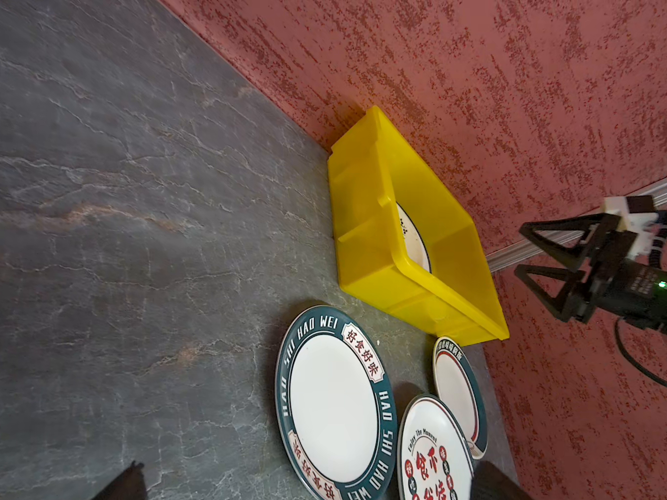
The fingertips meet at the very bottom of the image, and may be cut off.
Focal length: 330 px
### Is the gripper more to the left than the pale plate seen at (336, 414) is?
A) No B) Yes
B

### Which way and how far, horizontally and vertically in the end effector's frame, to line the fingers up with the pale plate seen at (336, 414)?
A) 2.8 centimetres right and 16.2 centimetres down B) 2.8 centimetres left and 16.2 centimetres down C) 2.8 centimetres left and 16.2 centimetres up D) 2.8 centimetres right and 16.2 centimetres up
A

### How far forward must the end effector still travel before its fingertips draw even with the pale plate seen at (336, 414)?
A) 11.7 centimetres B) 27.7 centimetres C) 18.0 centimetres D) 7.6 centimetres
C

